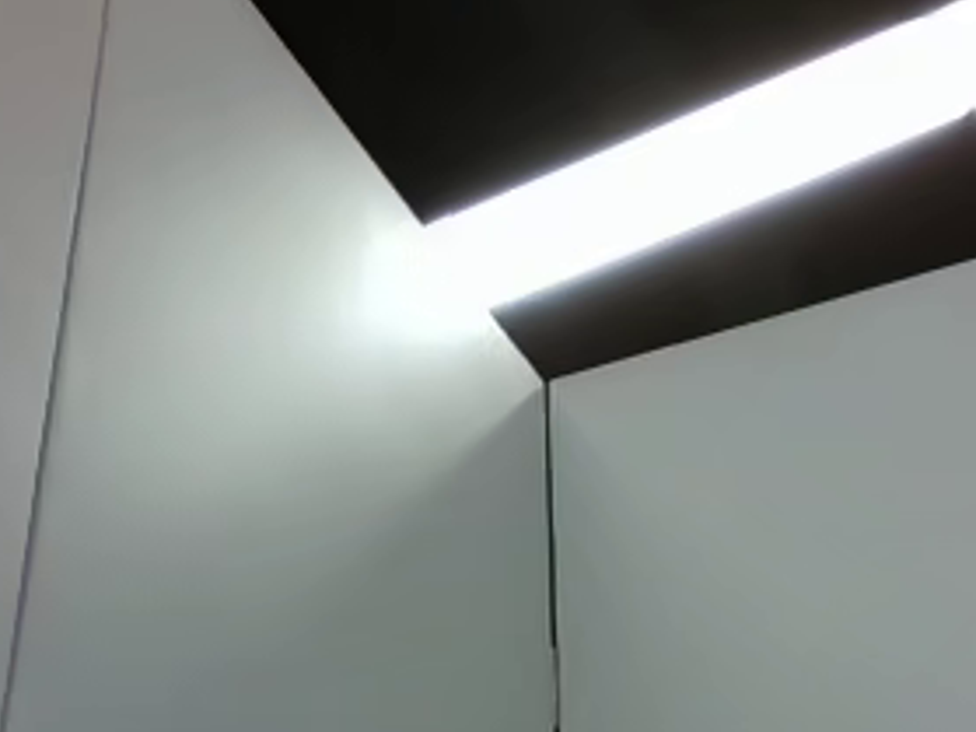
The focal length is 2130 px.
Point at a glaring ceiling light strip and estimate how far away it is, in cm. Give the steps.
Pixel: (928, 64)
Edge pixels: (861, 44), (902, 145)
Apparent size = √((902 - 861)² + (145 - 44)²) = 109 px
Real size ≈ 14.6 cm
Distance = focal length × real size / apparent size = 2130 × 14.6 / 109 = 285.3 cm
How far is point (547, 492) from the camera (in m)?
1.170
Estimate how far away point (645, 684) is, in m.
1.076
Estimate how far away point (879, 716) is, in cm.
98.2
